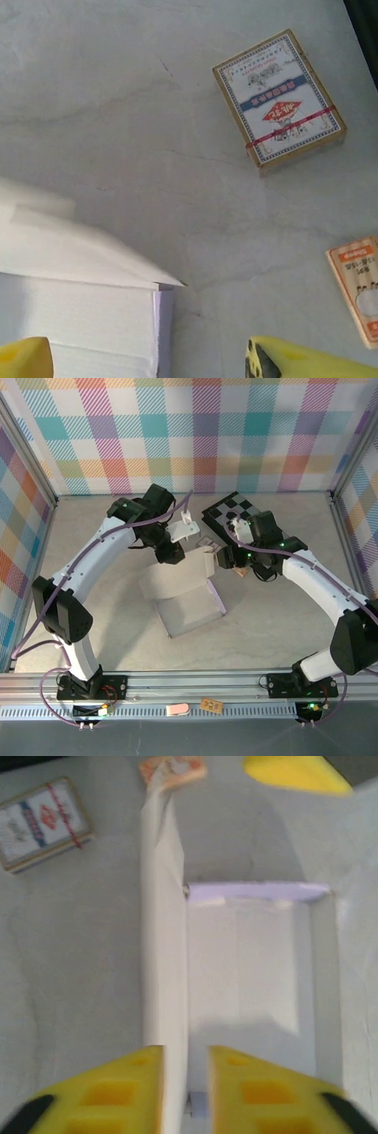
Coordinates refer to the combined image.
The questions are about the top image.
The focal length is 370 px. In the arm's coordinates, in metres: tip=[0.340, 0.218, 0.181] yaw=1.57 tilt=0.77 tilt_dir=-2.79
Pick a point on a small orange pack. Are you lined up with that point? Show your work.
Small orange pack: at (375, 291)
Going straight down, the gripper lands at: (226, 329)
Error right in the picture ~ 0.088 m
Error up in the picture ~ 0.022 m
Picture right, in the arm's axes = (cos(yaw), sin(yaw)) = (cos(1.57), sin(1.57)) = (0.001, 1.000)
Picture up, in the arm's axes = (-sin(yaw), cos(yaw)) = (-1.000, 0.001)
Move = error right * picture right + error up * picture up = 0.088 * (0.001, 1.000) + 0.022 * (-1.000, 0.001) = (-0.022, 0.088) m
Target = tip + move = (0.340, 0.218) + (-0.022, 0.088) = (0.318, 0.306) m
Length of the move = sqrt((-0.022)**2 + 0.088**2) = 0.091 m
Lined up (within 0.02 m)? 0.091 >= 0.02, so no
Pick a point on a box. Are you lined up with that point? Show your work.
Box: at (72, 338)
Going straight down, the gripper lands at: (226, 329)
Error right in the picture ~ -0.120 m
Error up in the picture ~ -0.007 m
Picture right, in the arm's axes = (cos(yaw), sin(yaw)) = (cos(1.57), sin(1.57)) = (0.001, 1.000)
Picture up, in the arm's axes = (-sin(yaw), cos(yaw)) = (-1.000, 0.001)
Move = error right * picture right + error up * picture up = -0.120 * (0.001, 1.000) + (-0.007) * (-1.000, 0.001) = (0.007, -0.120) m
Target = tip + move = (0.340, 0.218) + (0.007, -0.120) = (0.347, 0.098) m
Length of the move = sqrt(0.007**2 + (-0.120)**2) = 0.120 m
Lined up (within 0.02 m)? 0.120 >= 0.02, so no
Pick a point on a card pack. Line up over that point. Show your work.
Card pack: at (278, 98)
Going straight down, the gripper lands at: (226, 329)
Error right in the picture ~ 0.048 m
Error up in the picture ~ 0.151 m
Picture right, in the arm's axes = (cos(yaw), sin(yaw)) = (cos(1.57), sin(1.57)) = (0.001, 1.000)
Picture up, in the arm's axes = (-sin(yaw), cos(yaw)) = (-1.000, 0.001)
Move = error right * picture right + error up * picture up = 0.048 * (0.001, 1.000) + 0.151 * (-1.000, 0.001) = (-0.151, 0.048) m
Target = tip + move = (0.340, 0.218) + (-0.151, 0.048) = (0.189, 0.266) m
Length of the move = sqrt((-0.151)**2 + 0.048**2) = 0.158 m
Lined up already (within 0.02 m)? 0.158 >= 0.02, so no
